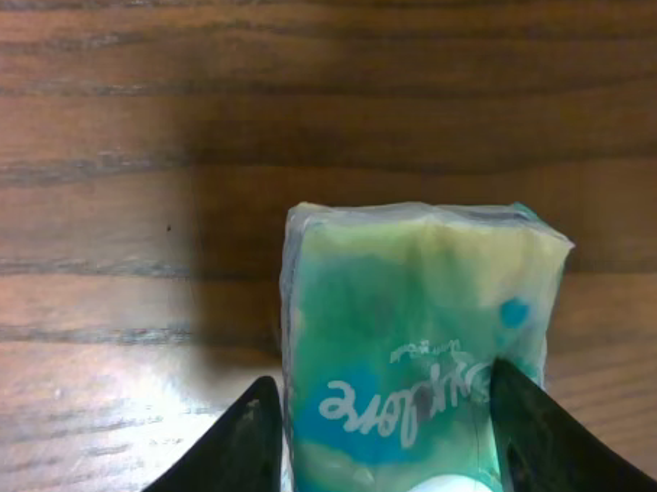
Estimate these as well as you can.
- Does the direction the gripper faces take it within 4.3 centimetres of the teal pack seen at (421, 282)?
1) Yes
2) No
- 1
